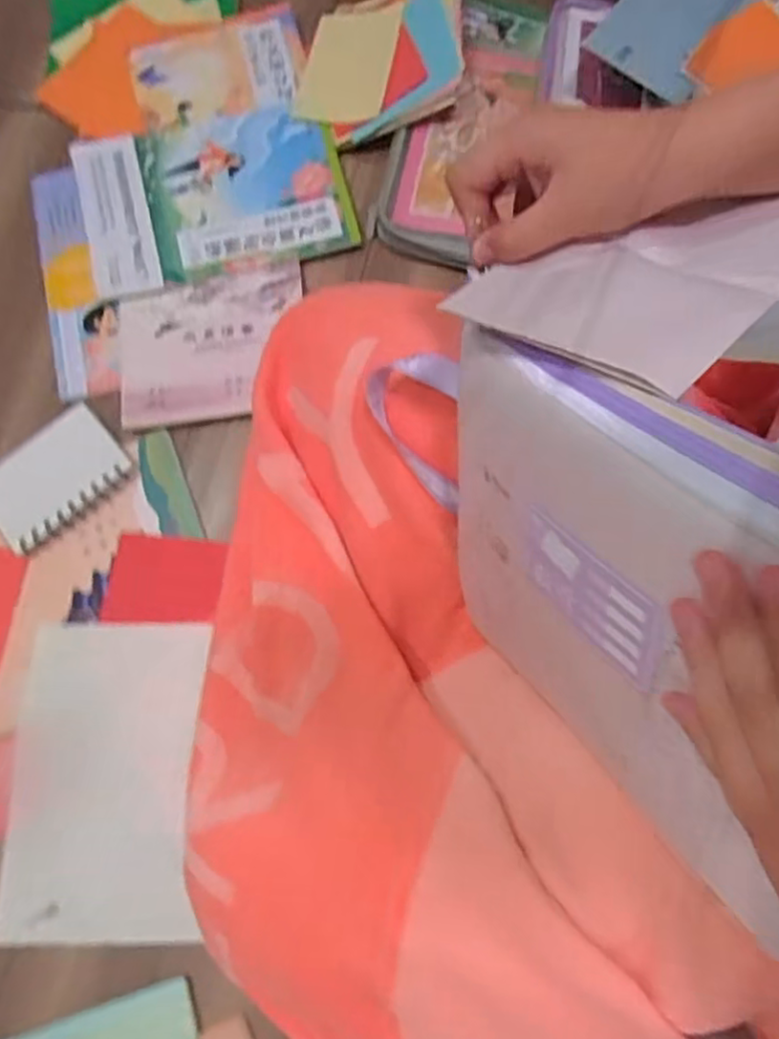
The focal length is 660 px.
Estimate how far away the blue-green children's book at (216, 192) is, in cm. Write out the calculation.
Endpoints: (85, 226), (345, 176)
True size ≈ 26.8 cm
Size in the image = sqrt((345 - 85)^2 + (226 - 176)^2) = 265 px
Depth = focal length * true size / size in the image = 660 * 26.8 / 265 = 66.7 cm
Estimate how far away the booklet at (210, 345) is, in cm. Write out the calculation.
Endpoints: (122, 303), (296, 303)
True size ≈ 16.7 cm
Size in the image = 296 - 122 = 174 px
Depth = focal length * true size / size in the image = 660 * 16.7 / 174 = 63.3 cm
